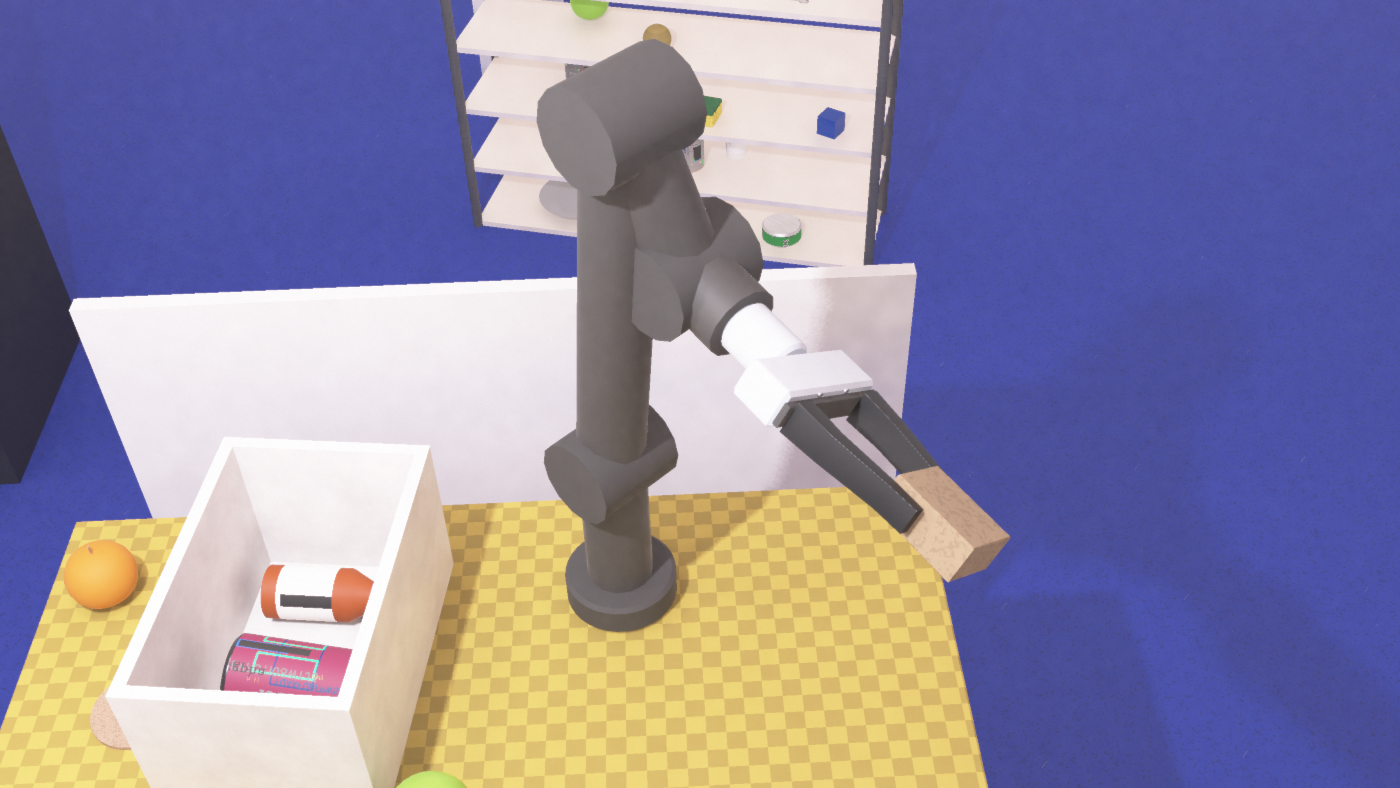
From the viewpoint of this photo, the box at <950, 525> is 0.99 meters away.
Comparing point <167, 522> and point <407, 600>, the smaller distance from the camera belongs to point <407, 600>.
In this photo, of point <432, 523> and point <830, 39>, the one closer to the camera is point <432, 523>.
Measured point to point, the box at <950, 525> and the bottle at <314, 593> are 0.69 meters apart.
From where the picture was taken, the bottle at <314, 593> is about 1.40 meters away.
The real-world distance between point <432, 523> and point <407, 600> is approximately 0.10 meters.
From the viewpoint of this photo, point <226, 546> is 1.37 meters away.
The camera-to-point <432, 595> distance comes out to 1.41 meters.
